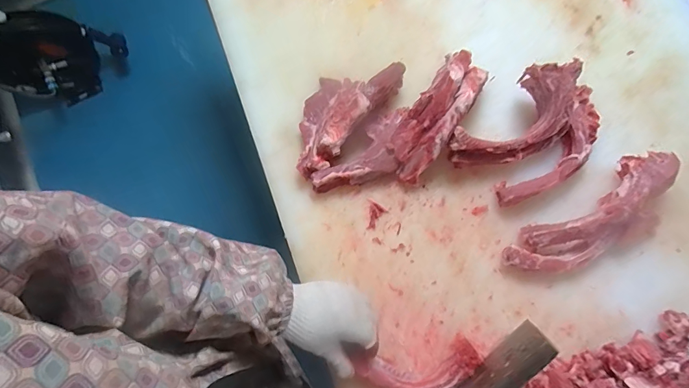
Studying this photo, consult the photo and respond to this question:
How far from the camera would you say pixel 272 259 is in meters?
0.47

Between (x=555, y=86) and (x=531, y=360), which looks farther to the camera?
(x=555, y=86)

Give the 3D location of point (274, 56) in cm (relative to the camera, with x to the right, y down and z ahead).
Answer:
(-12.5, -24.5, 68.3)

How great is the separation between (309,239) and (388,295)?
0.15 m

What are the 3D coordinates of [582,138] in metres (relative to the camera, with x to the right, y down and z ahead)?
(0.367, -0.085, 0.581)

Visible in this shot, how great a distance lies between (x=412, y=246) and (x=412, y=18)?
40.4 centimetres

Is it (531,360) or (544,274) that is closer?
(531,360)

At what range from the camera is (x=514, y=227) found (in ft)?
1.94

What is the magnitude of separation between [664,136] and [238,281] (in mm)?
688

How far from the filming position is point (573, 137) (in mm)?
585

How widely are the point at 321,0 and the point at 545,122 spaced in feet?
1.45

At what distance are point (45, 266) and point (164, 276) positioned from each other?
108 millimetres

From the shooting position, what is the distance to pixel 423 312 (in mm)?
582

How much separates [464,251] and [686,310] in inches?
12.83

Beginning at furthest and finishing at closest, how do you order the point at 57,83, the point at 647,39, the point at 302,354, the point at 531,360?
the point at 57,83 > the point at 302,354 > the point at 647,39 > the point at 531,360

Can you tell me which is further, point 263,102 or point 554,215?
point 263,102

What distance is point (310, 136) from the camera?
61.7 cm

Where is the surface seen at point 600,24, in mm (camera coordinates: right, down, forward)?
(441, -292, 650)

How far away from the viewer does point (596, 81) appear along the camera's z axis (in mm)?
626

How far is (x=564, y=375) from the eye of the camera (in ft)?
1.75

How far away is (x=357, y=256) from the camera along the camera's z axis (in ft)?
1.99

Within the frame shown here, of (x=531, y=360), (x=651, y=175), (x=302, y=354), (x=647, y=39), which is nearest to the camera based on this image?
(x=531, y=360)

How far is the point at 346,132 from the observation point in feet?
1.92
